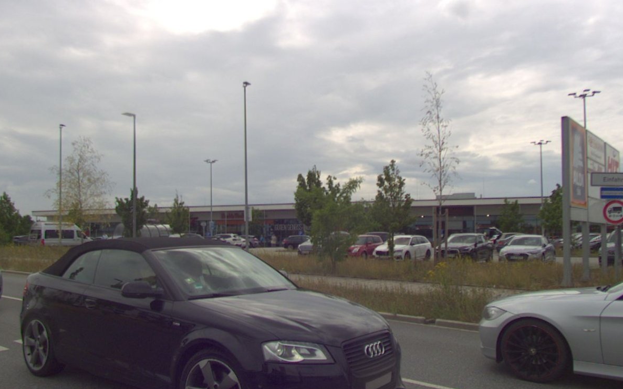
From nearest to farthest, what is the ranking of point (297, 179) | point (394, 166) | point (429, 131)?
point (429, 131)
point (394, 166)
point (297, 179)

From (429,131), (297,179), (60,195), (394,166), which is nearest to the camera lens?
(429,131)

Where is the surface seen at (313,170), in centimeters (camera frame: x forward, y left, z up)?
(2889, -11, 125)

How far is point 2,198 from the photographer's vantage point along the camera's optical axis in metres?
44.7

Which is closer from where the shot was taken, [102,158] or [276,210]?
[102,158]

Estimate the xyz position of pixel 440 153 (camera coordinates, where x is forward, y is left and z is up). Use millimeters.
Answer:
(17953, -4276, 1335)

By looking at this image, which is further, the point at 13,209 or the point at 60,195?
the point at 13,209

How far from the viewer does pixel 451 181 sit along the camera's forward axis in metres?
18.2

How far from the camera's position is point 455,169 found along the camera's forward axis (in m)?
18.1

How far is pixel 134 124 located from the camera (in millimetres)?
25309

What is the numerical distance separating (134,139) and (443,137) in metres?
15.0

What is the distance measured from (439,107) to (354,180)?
3.68 metres

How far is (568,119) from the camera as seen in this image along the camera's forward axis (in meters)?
15.0

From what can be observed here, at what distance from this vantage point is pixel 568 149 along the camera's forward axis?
14.9 meters

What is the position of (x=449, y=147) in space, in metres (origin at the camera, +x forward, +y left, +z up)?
(17.84, -4.56, 1.50)

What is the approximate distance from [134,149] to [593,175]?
19683 mm

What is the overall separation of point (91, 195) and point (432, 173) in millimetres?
21981

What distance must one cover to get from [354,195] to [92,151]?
20071 millimetres

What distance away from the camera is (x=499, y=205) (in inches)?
2777

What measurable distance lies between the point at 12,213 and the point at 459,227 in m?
56.8

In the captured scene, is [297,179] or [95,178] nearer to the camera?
[297,179]

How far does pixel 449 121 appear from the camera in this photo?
696 inches

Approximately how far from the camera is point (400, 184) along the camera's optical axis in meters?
24.7
